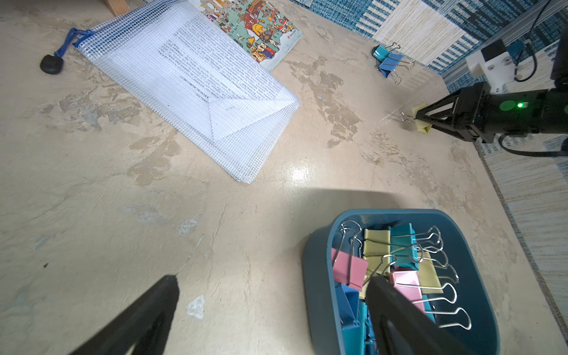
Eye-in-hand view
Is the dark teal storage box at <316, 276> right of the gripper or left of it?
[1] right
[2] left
[1]
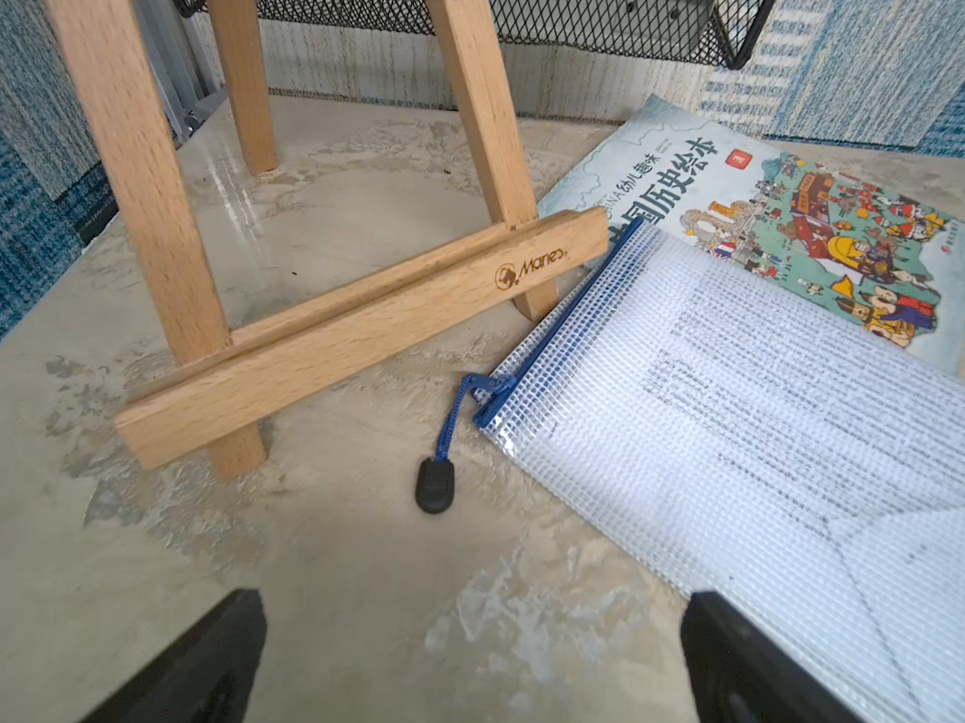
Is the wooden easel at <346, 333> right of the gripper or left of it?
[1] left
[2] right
[1]
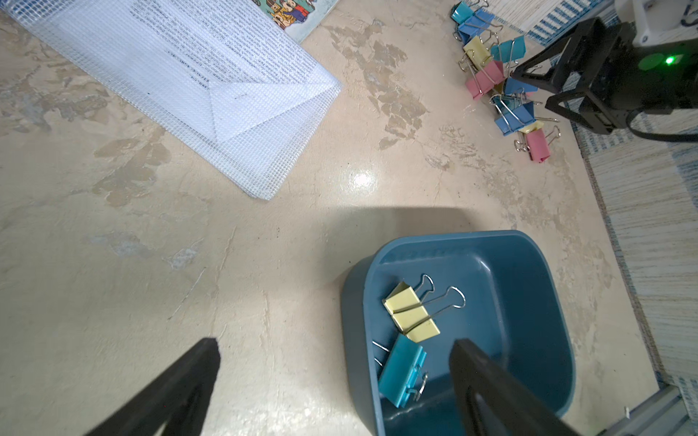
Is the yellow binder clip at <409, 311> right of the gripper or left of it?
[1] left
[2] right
[2]
